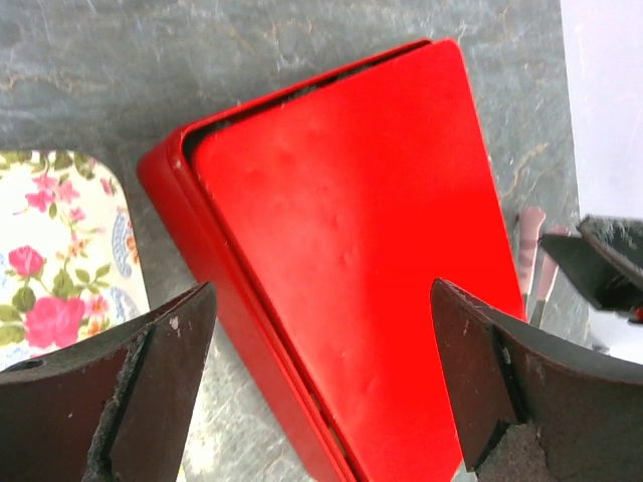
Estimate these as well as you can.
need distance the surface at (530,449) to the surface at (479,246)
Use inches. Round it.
8 inches.
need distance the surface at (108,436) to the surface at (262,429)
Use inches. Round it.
8 inches.
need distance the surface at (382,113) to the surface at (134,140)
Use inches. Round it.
5 inches.
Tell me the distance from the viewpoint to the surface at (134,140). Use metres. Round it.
0.21 metres.
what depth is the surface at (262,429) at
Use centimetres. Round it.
25 centimetres.
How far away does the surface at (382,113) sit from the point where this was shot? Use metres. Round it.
0.22 metres.
